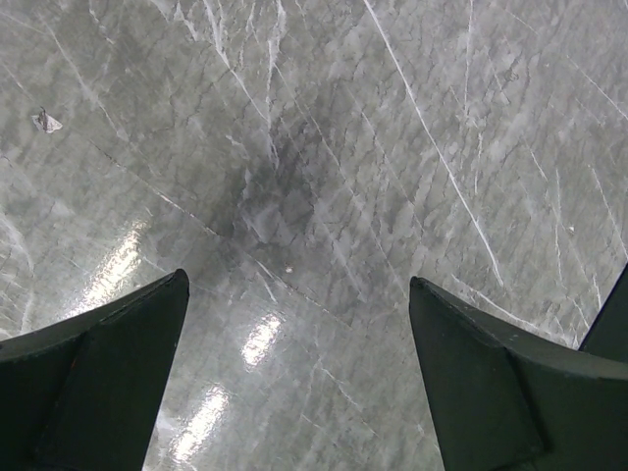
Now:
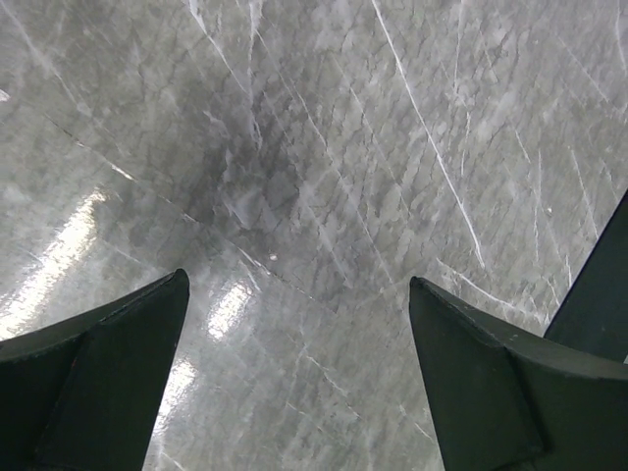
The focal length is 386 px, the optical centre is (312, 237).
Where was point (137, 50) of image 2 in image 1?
[169, 84]
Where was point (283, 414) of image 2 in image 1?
[297, 426]
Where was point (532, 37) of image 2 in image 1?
[542, 61]
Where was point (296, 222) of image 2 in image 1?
[311, 237]
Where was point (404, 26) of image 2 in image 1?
[413, 55]
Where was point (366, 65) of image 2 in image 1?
[377, 91]
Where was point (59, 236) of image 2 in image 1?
[96, 246]
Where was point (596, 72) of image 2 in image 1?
[613, 91]
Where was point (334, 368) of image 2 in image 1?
[348, 381]
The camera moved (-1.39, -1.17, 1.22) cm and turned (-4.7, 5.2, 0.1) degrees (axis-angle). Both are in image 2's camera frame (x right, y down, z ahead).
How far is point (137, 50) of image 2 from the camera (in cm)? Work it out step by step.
Same point in image 1: (169, 84)
Lens distortion: small
With the camera's turn undone = (169, 84) rotated by (4.7, -5.2, -0.1) degrees = (121, 39)
Parallax in x = 121 - 137 = -16 px
Pixels from centre = 121 - 312 = -191 px
Depth = (focal length × move right - pixels from centre × move ahead) / parallax = (386 × (-1.39) - (-191) × 1.22) / (-16) = (-536.54 - (-233.02)) / (-16) = -303.52 / (-16) = 19.0 cm
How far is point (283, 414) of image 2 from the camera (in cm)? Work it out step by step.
Same point in image 1: (297, 426)
Lens distortion: small
With the camera's turn undone = (297, 426) rotated by (4.7, -5.2, -0.1) degrees = (263, 389)
Parallax in y = 389 - 414 = -25 px
Pixels from centre = 389 - 237 = 152 px
Depth = (focal length × move down - pixels from centre × move ahead) / parallax = (386 × (-1.17) - 152 × 1.22) / (-25) = (-451.62 - 185.44) / (-25) = -637.06 / (-25) = 25.5 cm
